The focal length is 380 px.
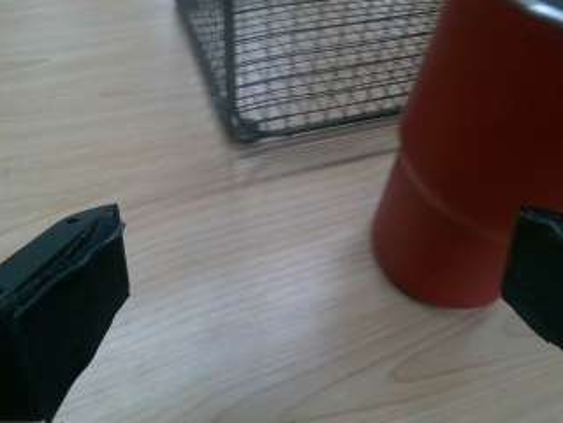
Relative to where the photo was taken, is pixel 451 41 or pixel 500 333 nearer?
pixel 451 41

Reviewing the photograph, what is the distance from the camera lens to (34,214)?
0.203 metres

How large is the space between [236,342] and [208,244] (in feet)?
0.175

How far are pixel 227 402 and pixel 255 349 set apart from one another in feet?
0.079

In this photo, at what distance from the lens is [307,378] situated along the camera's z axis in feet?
0.536

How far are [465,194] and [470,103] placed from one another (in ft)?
0.101

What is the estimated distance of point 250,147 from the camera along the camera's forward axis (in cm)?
24.2

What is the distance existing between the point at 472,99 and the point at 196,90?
20.8cm

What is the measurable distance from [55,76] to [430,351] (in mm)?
300

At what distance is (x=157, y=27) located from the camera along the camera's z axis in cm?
32.1

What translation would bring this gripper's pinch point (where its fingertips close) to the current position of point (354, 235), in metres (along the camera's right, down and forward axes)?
(0.031, 0.011, 0.095)

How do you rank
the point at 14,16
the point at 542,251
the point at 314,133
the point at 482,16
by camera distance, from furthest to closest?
the point at 14,16 > the point at 314,133 > the point at 482,16 > the point at 542,251

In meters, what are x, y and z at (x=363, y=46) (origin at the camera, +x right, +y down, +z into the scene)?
(0.067, -0.136, 0.316)

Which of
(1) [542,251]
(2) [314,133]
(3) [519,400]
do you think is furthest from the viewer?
(2) [314,133]

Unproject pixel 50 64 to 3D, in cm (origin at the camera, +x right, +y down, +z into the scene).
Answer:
(-17.4, -11.1, 28.2)

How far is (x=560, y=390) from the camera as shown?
165mm

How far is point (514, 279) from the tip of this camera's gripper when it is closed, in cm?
5.3

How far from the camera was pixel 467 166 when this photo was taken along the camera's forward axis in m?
0.120

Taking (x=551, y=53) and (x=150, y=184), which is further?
(x=150, y=184)

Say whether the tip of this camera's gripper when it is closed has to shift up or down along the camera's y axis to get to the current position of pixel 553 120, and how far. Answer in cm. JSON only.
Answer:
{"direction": "up", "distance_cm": 2.5}

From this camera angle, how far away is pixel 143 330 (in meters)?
0.171

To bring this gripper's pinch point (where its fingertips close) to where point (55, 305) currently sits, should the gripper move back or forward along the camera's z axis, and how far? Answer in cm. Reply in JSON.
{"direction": "back", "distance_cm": 5.0}

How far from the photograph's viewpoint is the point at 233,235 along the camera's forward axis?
0.202 metres

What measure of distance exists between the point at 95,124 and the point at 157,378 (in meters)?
0.169

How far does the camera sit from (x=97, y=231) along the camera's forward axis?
75mm

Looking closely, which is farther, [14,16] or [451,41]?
[14,16]

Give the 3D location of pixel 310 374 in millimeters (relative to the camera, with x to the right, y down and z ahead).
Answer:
(12, 70, 164)
